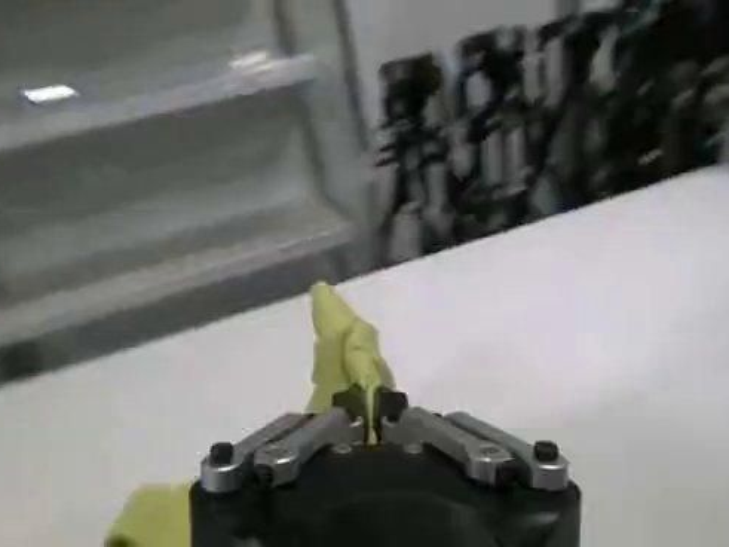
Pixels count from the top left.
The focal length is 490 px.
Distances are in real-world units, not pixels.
<question>How far apart, point to point, are the point at (21, 300) and the point at (34, 256)?</question>
<answer>21 cm</answer>
<question>Find the distance between the point at (578, 196) and the camera.</question>
<answer>154 cm</answer>
<question>Based on this photo, what's the distance between the point at (567, 34) and the point at (141, 72)?</question>
<answer>116 cm</answer>
<question>Is the point at (40, 150) out past 160 cm from the camera? Return a boolean.</question>
<answer>False</answer>
<question>What's the distance between the point at (5, 40) and the point at (578, 196)?</question>
<answer>161 cm</answer>
<question>Report the depth value at the point at (5, 40).</question>
<answer>113 cm</answer>
<question>Give me the depth of the point at (141, 72).</question>
<answer>126 cm</answer>
